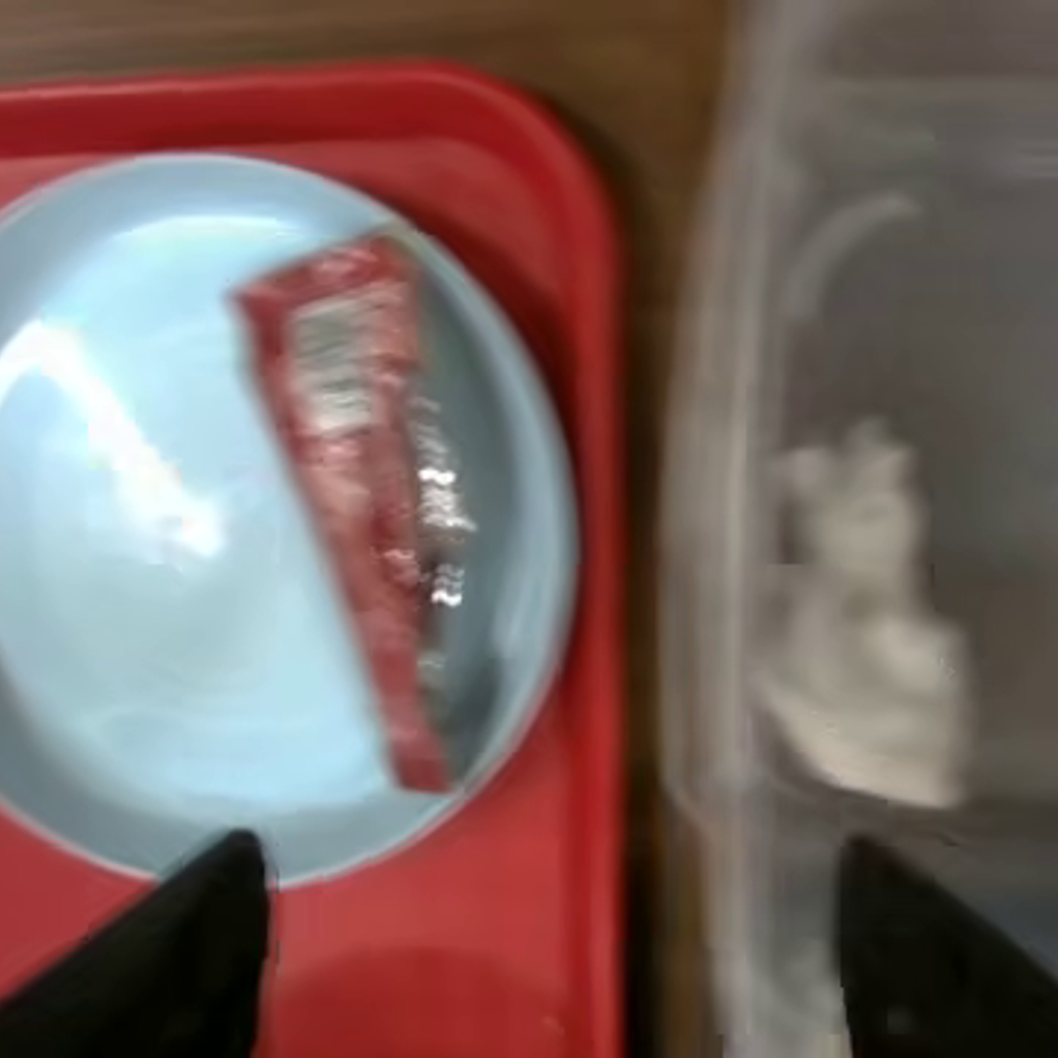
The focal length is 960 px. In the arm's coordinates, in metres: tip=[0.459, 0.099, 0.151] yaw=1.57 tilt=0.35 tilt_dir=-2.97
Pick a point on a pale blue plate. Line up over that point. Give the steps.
Pale blue plate: pixel (130, 671)
Going straight down, the gripper lands at: (590, 616)
Gap right in the picture ≈ -0.125 m
Gap up in the picture ≈ -0.019 m
Picture right, in the arm's axes = (cos(yaw), sin(yaw)) = (cos(1.57), sin(1.57)) = (0.001, 1.000)
Picture up, in the arm's axes = (-sin(yaw), cos(yaw)) = (-1.000, 0.001)
Move = gap right × picture right + gap up × picture up = -0.125 × (0.001, 1.000) + (-0.019) × (-1.000, 0.001) = (0.019, -0.125) m
Goal = tip + move = (0.459, 0.099) + (0.019, -0.125) = (0.478, -0.026) m
Length of the move = √(0.019² + (-0.125)²) = 0.126 m
Lined up already (within 0.02 m)? 0.126 ≥ 0.02, so no
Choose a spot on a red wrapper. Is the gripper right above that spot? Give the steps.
Red wrapper: pixel (333, 312)
Going straight down, the gripper lands at: (590, 616)
Gap right in the picture ≈ -0.061 m
Gap up in the picture ≈ 0.074 m
Picture right, in the arm's axes = (cos(yaw), sin(yaw)) = (cos(1.57), sin(1.57)) = (0.001, 1.000)
Picture up, in the arm's axes = (-sin(yaw), cos(yaw)) = (-1.000, 0.001)
Move = gap right × picture right + gap up × picture up = -0.061 × (0.001, 1.000) + 0.074 × (-1.000, 0.001) = (-0.074, -0.061) m
Goal = tip + move = (0.459, 0.099) + (-0.074, -0.061) = (0.385, 0.038) m
Length of the move = √((-0.074)² + (-0.061)²) = 0.096 m
Lined up (within 0.02 m)? 0.096 ≥ 0.02, so no
